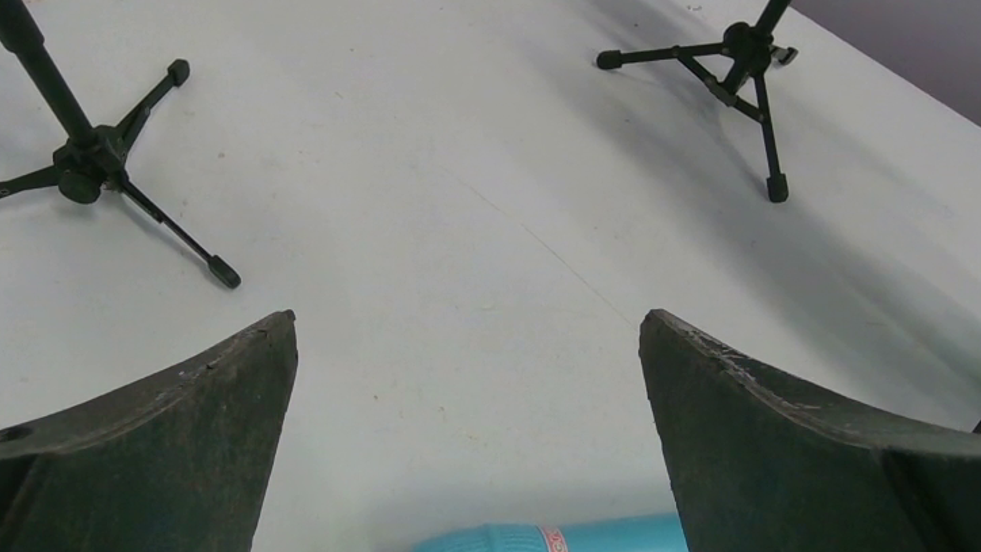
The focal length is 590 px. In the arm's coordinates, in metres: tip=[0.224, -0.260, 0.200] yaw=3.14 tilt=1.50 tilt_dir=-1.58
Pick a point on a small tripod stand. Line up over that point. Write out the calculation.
Small tripod stand: pixel (747, 42)
Where the gripper would land: (434, 504)
Offset right in the image ≈ 0.232 m
Offset up in the image ≈ 0.330 m
Image right, in the arm's axes = (cos(yaw), sin(yaw)) = (cos(3.14), sin(3.14)) = (-1.000, 0.002)
Image up, in the arm's axes = (-sin(yaw), cos(yaw)) = (-0.002, -1.000)
Move = offset right × image right + offset up × image up = 0.232 × (-1.000, 0.002) + 0.330 × (-0.002, -1.000) = (-0.233, -0.330) m
Target = tip + move = (0.224, -0.260) + (-0.233, -0.330) = (-0.009, -0.590) m
Length of the move = √((-0.233)² + (-0.330)²) = 0.404 m
Lined up before the move (within 0.02 m)? 0.404 ≥ 0.02, so no
